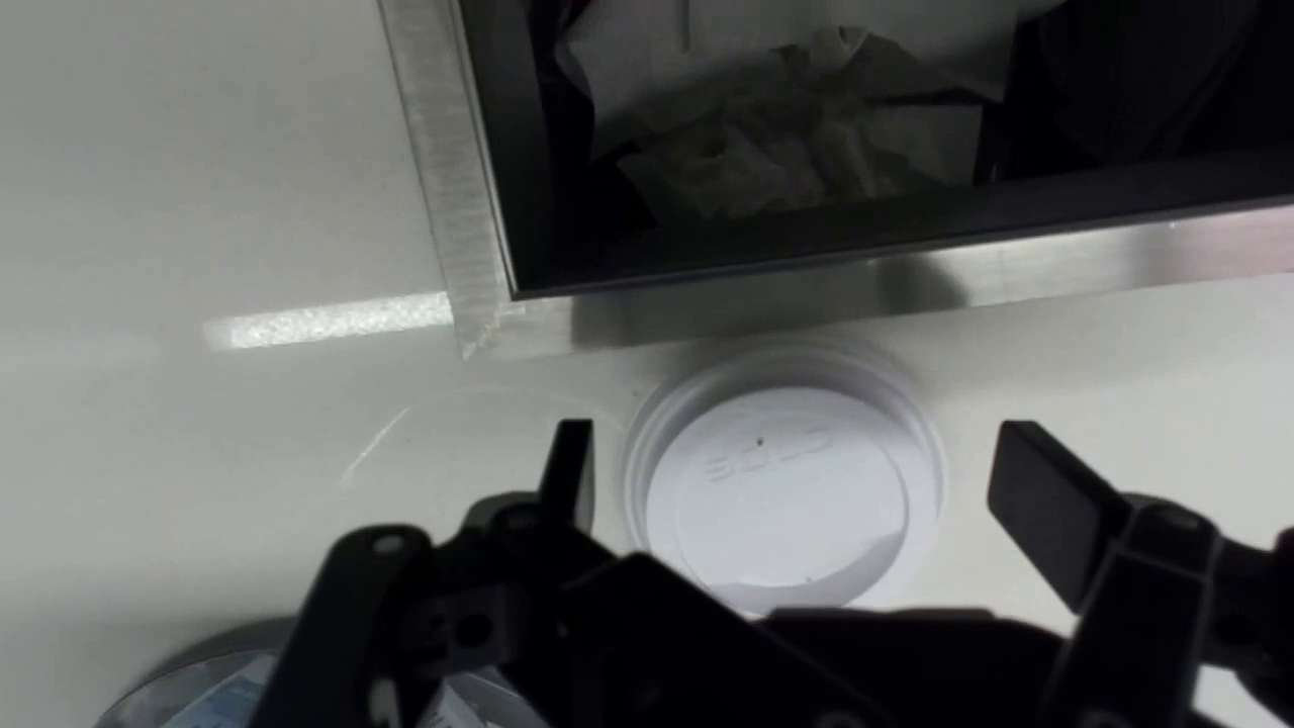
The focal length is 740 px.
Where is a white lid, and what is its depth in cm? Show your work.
Position in the image: (789, 498)
Opposite edges: (629, 490), (943, 469)
Span in the image = sqrt((943 - 629)^2 + (490 - 469)^2) = 315 px
Real span: about 8.8 cm
Distance from the camera = focal length * real span / span in the image = 740 * 8.8 / 315 = 20.7 cm
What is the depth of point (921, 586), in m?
0.220
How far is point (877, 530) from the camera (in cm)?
21.3
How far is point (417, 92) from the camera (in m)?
0.179
